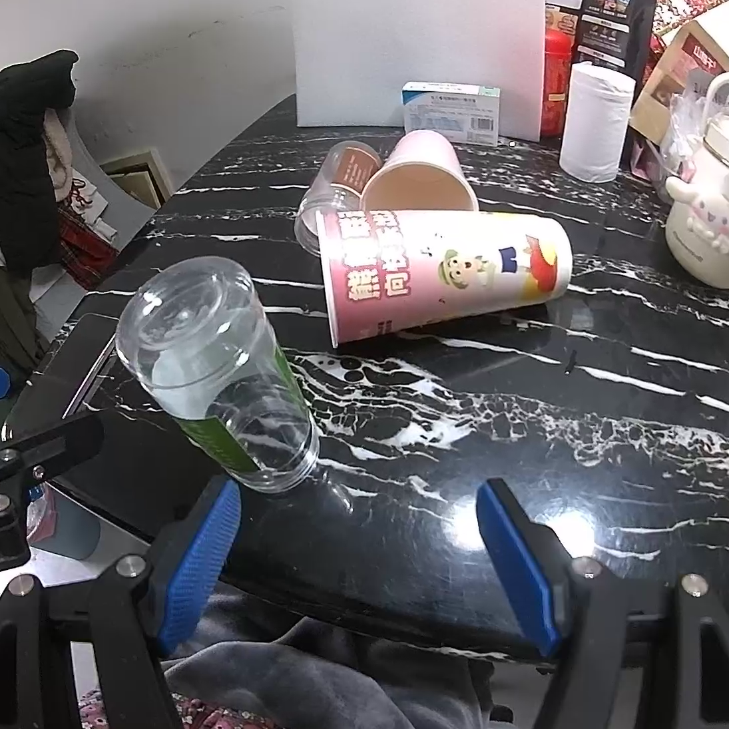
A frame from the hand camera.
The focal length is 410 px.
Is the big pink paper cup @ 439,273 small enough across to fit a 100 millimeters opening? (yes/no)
yes

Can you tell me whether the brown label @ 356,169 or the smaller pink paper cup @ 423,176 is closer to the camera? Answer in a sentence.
The closer one is the smaller pink paper cup.

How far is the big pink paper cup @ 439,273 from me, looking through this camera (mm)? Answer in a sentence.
I'd say 227 millimeters.

